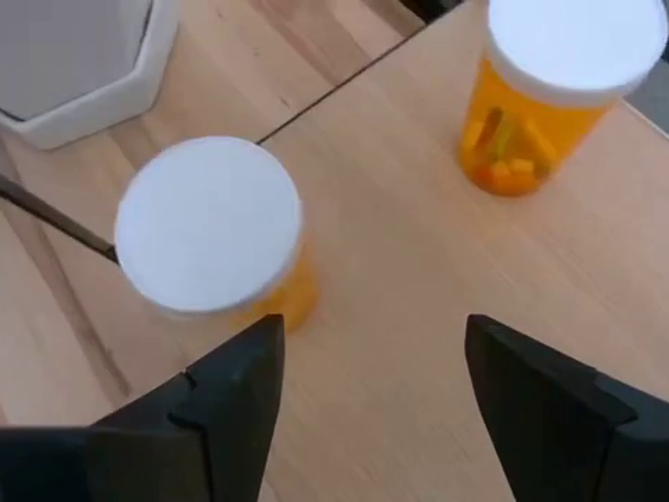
**Question:** I'm checking: the point at <314, 163> further than 9cm from the camera? True or false?
**Answer:** True

**Question:** Distance between the point at <314, 163> and the point at <468, 424> please
In centimeters, please. Leave out the unit.
**Answer:** 11.3

**Question:** Please report the distance between the lens and the point at <9, 187>. In centimeters, please. Leave out the unit.
**Answer:** 12.4

**Question:** Say how far the point at <9, 187> is from the point at <538, 128>. In centimeters, please. Leave out the unit.
**Answer:** 15.1

**Question:** From the camera's point of view, is the point at <538, 128> or the point at <581, 227> farther away?
**Answer:** point at <581, 227>

